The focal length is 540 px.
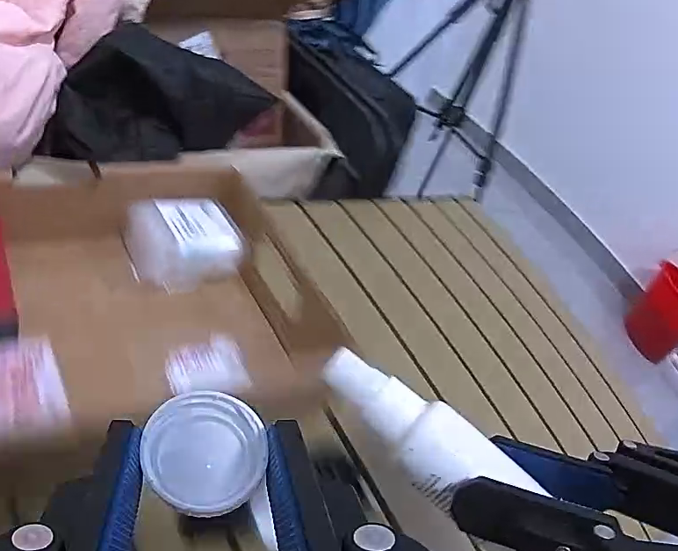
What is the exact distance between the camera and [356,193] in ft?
2.18

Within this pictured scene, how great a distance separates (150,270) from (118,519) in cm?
33.1

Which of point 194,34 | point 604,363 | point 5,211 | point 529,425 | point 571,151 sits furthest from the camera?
point 571,151

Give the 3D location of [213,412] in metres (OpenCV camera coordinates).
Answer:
(-0.026, 0.030, 0.112)

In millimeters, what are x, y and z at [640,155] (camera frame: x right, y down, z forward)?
(1334, -508, 2037)

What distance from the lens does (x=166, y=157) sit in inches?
18.70

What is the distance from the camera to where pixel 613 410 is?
1.920 feet

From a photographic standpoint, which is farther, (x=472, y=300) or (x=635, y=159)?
(x=635, y=159)

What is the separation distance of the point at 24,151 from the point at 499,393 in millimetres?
476

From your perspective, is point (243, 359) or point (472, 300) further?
point (472, 300)

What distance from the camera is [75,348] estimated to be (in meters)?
0.33

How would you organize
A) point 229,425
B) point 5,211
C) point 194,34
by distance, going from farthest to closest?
point 194,34 → point 5,211 → point 229,425

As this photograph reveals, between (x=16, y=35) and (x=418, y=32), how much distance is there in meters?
1.13

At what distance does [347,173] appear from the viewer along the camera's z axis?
0.66 metres

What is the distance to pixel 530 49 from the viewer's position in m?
2.26

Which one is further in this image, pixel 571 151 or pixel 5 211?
pixel 571 151

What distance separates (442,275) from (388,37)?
83.6cm

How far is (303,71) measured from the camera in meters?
0.72

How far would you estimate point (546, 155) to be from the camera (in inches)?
93.14

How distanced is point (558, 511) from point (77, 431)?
0.21 metres

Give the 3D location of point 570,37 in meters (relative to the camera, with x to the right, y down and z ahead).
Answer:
(1.096, -1.038, 2.110)

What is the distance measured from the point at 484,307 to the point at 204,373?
0.35 meters

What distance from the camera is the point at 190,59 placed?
45.5cm
